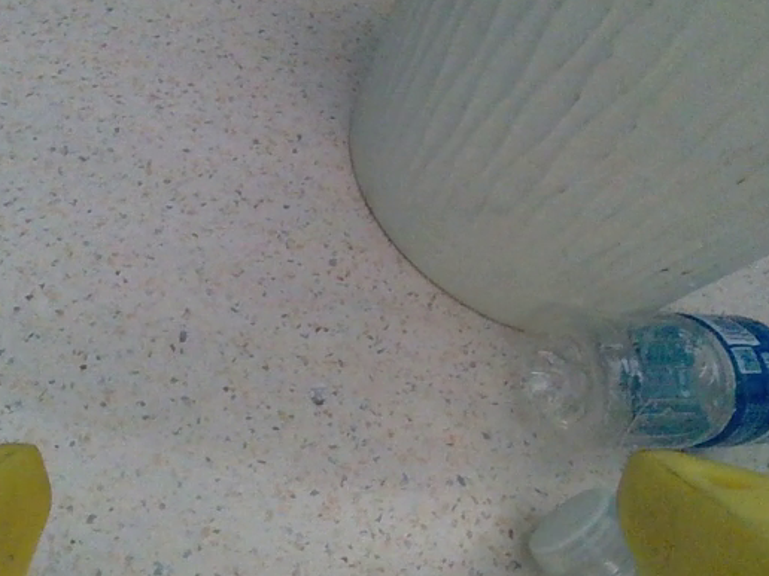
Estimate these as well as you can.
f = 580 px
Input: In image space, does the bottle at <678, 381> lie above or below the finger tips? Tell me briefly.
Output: The bottle at <678, 381> appears above the finger tips in the shot.
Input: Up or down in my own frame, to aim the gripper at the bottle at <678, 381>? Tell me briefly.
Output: It's down in the gripper's frame.
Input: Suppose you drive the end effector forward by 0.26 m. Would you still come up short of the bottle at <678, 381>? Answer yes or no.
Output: no
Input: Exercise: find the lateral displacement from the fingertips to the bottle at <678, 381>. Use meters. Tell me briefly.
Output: For the bottle at <678, 381>: 0.152 m to the right.
